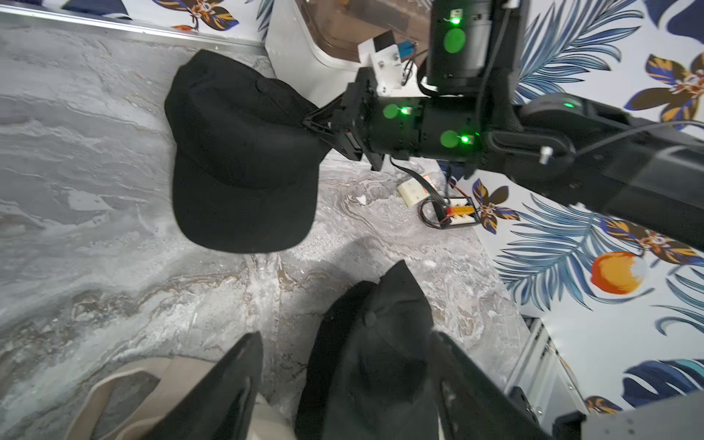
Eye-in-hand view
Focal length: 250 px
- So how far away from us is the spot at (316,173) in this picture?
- Approx. 40.7 cm.
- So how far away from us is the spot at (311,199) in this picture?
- Approx. 38.4 cm.
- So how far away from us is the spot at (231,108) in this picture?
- Approx. 29.5 cm.
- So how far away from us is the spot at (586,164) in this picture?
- Approx. 17.9 cm.
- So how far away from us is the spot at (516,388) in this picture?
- Approx. 45.6 cm.
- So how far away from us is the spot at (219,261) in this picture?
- Approx. 29.3 cm.
